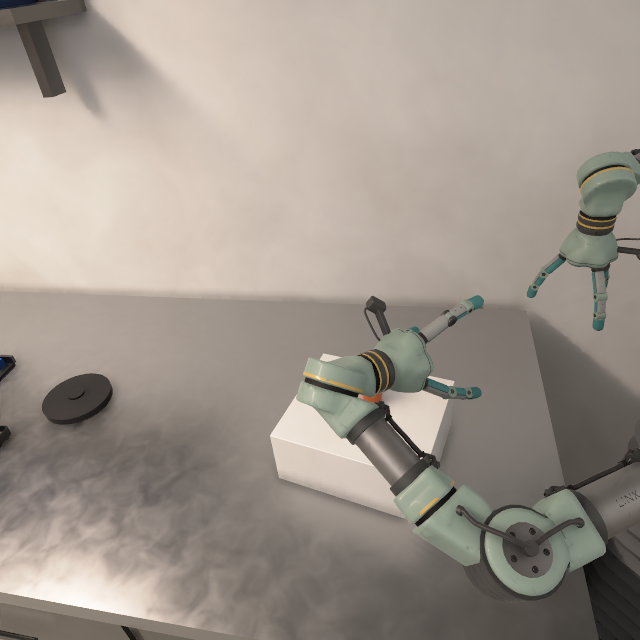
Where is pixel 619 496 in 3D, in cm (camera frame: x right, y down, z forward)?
(34.3, 20.2, 58.2)

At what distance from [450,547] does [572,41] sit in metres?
1.158

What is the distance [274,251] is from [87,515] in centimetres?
92.2

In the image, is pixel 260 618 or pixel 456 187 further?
pixel 456 187

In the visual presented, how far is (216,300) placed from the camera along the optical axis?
1756 mm

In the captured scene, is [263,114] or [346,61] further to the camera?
[263,114]

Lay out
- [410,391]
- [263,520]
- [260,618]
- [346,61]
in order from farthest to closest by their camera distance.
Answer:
1. [346,61]
2. [263,520]
3. [260,618]
4. [410,391]

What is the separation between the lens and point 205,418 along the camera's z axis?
1.299m

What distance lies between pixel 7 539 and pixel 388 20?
1.438 meters

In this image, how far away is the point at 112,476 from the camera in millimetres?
1174

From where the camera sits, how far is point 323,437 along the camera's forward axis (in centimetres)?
103.0

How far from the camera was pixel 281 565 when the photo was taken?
0.965 metres

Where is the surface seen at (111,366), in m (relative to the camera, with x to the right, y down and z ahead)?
(-0.620, 0.138, 1.509)

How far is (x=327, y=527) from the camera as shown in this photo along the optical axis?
1020 mm

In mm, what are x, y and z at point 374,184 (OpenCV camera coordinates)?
(156, -388, 1453)

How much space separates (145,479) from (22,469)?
12.56 inches

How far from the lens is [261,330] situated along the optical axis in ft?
5.213

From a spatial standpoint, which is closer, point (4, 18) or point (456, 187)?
point (4, 18)

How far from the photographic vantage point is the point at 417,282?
1614 millimetres

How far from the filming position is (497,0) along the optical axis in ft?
3.757

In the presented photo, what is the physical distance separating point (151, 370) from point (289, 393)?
432 millimetres

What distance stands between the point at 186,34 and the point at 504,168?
2.967 feet

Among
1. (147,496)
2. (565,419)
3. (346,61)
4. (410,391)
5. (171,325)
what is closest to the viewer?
(410,391)
